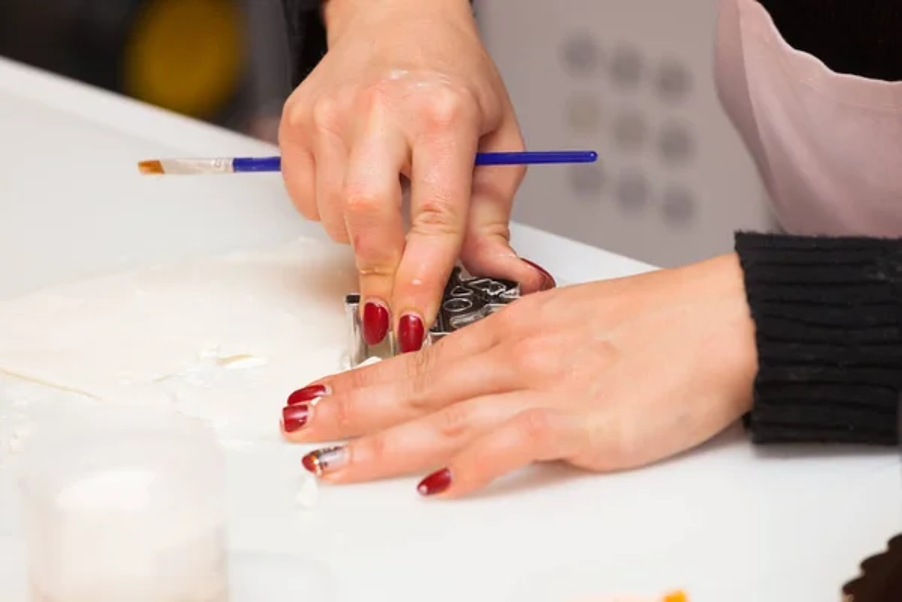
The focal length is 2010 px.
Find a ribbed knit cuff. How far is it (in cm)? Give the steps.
Location: (824, 337)
Endpoints: (815, 238), (835, 441)
Size in the image = √((835 - 815)² + (441 - 238)²) = 204 px
True size ≈ 6.9 cm
Depth = focal length × true size / size in the image = 2010 × 6.9 / 204 = 68.0 cm
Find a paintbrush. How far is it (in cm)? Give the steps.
Location: (274, 164)
Endpoints: (139, 169), (594, 155)
Size in the image = √((594 - 139)² + (169 - 155)²) = 455 px
True size ≈ 18.8 cm
Depth = focal length × true size / size in the image = 2010 × 18.8 / 455 = 83.1 cm
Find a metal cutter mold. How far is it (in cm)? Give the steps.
Location: (450, 316)
Endpoints: (351, 342), (519, 285)
Size in the image = √((519 - 351)² + (342 - 285)²) = 177 px
True size ≈ 6.8 cm
Depth = focal length × true size / size in the image = 2010 × 6.8 / 177 = 77.2 cm
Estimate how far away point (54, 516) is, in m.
0.57
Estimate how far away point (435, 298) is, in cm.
75.4
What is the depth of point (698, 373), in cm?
67.8
